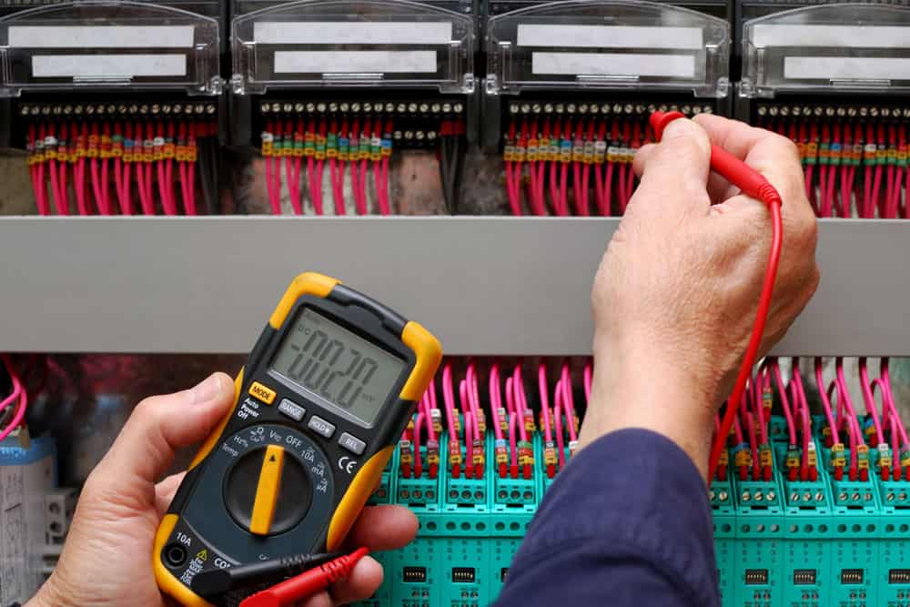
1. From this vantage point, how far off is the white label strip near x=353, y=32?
54.3 cm.
